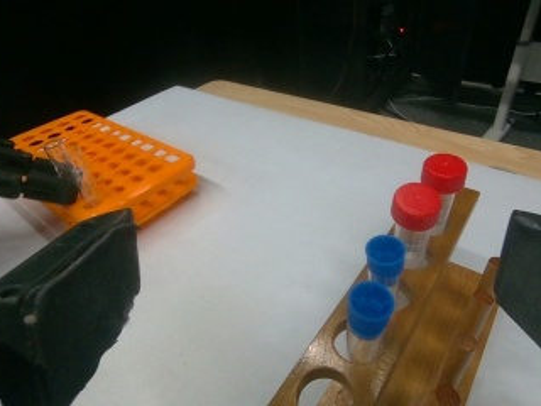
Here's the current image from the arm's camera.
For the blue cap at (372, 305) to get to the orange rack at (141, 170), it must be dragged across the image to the left.
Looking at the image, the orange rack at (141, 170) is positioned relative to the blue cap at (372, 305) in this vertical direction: up.
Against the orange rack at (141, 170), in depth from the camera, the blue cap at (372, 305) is closer.
